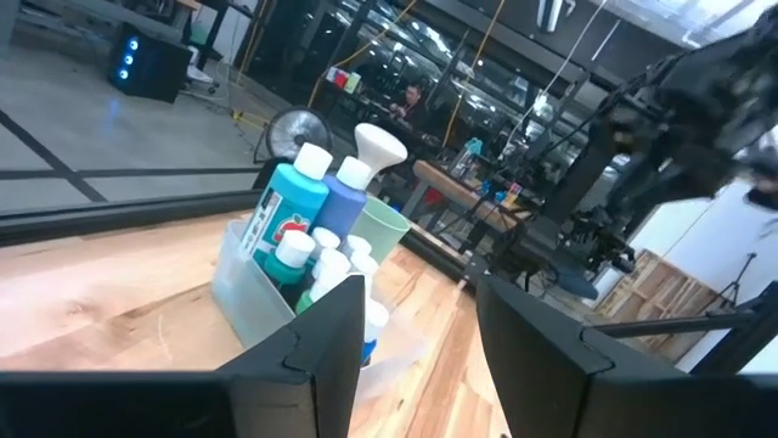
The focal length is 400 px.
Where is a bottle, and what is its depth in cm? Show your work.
Pixel: (296, 194)
Endpoints: (264, 193), (313, 219)
Span in pixels = √((313 − 264)² + (219 − 193)²) = 55 px
Physical span ≈ 4.7 cm
Distance = focal length × physical span / span in pixels = 400 × 4.7 / 55 = 34.2 cm
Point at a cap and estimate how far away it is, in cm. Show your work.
Pixel: (314, 158)
Endpoints: (298, 154), (327, 168)
Span in pixels = √((327 − 298)² + (168 − 154)²) = 32 px
Physical span ≈ 2.7 cm
Distance = focal length × physical span / span in pixels = 400 × 2.7 / 32 = 33.8 cm
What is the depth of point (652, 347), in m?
4.431
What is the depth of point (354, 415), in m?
0.328
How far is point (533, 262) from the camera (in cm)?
71.0
